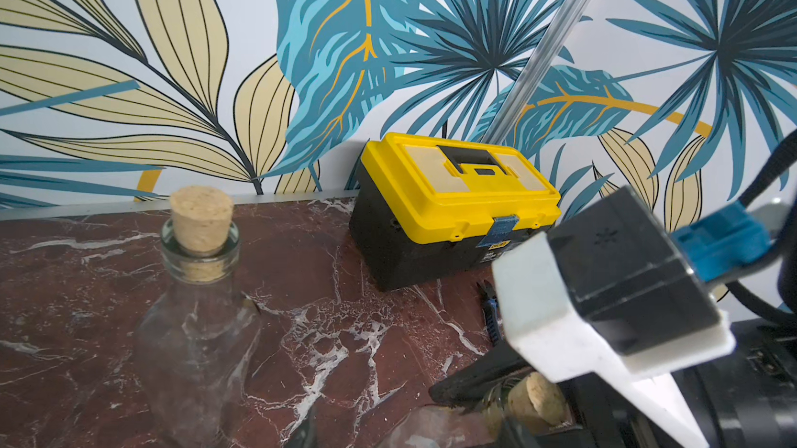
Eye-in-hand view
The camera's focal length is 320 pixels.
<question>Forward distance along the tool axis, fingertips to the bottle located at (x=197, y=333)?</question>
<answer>Close to 0.066 m.</answer>
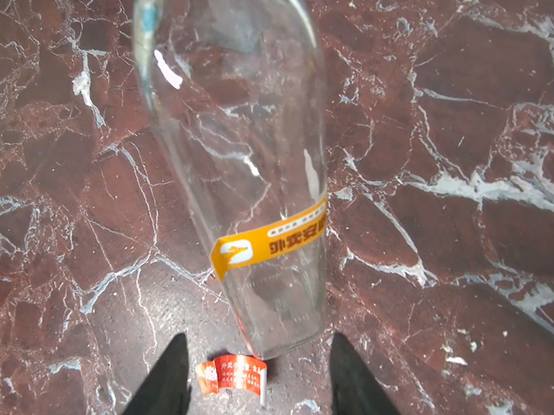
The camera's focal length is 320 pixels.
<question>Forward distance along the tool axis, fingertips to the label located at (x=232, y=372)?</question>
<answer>Close to 0.088 m.</answer>
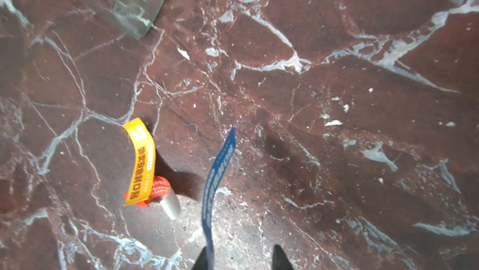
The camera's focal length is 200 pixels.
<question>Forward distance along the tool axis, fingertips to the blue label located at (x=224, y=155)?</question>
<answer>Close to 0.088 m.</answer>
